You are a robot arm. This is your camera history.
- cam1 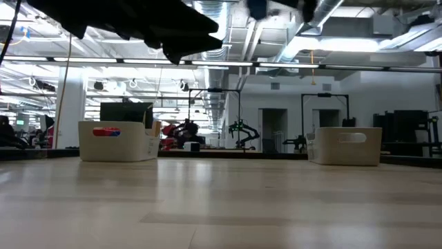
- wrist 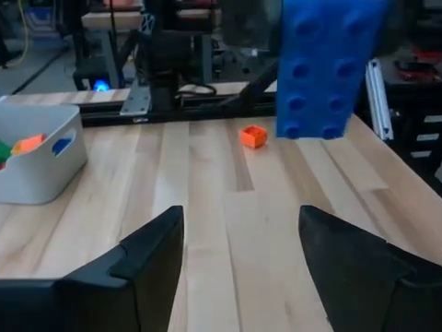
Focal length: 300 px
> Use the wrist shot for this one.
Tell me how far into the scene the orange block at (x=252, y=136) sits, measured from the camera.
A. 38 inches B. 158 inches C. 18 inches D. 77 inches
C. 18 inches
